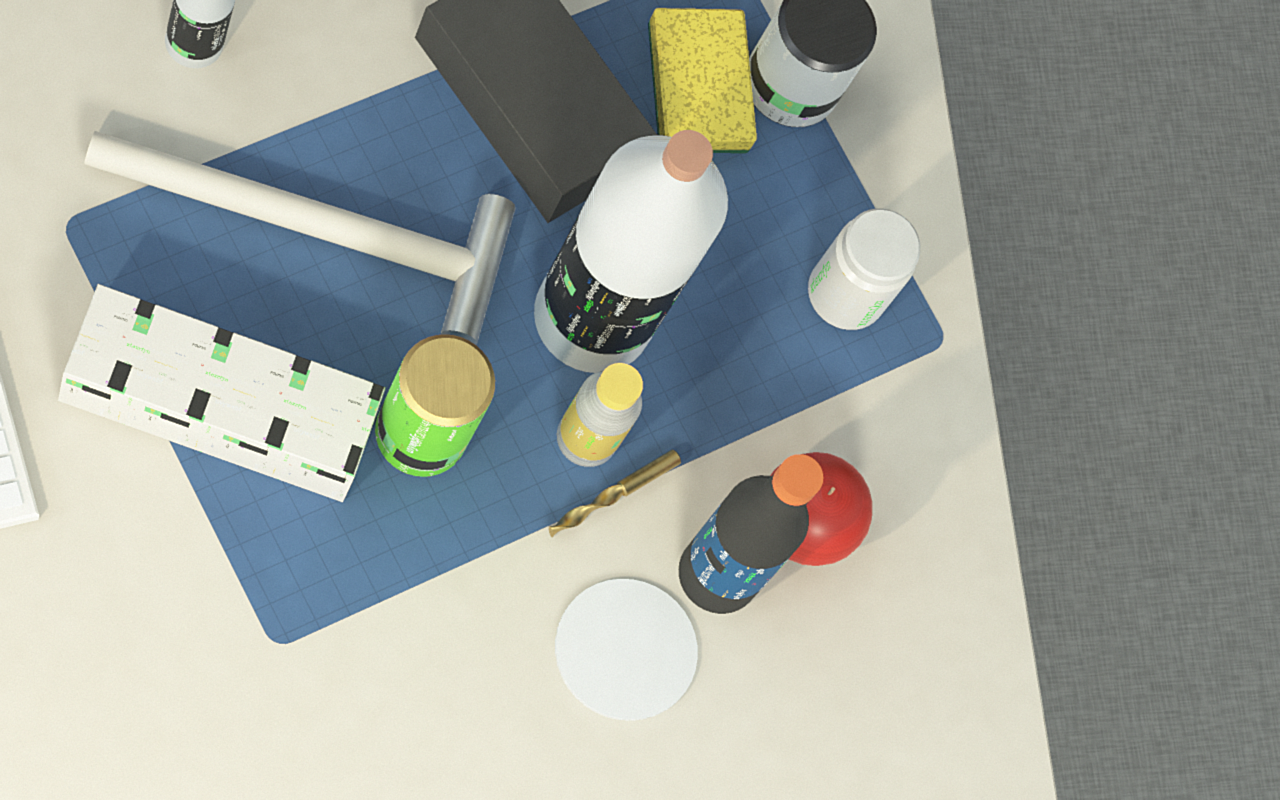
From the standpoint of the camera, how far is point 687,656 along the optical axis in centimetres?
255.7

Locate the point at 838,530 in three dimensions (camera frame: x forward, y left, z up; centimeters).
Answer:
(254.4, -13.9, -9.2)

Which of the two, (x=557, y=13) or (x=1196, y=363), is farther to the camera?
(x=1196, y=363)

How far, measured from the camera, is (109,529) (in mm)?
2502

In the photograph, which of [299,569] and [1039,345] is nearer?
[299,569]

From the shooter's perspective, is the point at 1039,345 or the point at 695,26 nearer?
the point at 695,26

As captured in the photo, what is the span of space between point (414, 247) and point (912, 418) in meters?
0.387

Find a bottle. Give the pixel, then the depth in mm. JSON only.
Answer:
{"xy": [601, 415], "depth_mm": 2505}

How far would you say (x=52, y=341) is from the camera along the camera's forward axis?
253.7 cm

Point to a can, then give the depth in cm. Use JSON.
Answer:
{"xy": [810, 58], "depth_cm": 261.0}

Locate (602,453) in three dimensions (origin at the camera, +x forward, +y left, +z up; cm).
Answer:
(256.4, 2.7, -3.8)

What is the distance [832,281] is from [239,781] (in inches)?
21.92

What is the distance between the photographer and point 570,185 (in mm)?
2598

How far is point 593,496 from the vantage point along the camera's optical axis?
258.4 cm

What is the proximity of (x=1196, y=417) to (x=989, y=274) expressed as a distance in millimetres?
241

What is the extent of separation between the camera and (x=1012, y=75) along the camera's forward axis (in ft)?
11.665

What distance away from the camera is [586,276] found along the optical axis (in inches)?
97.62

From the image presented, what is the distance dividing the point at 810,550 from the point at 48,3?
0.677 metres

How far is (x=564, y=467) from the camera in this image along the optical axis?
2587 millimetres
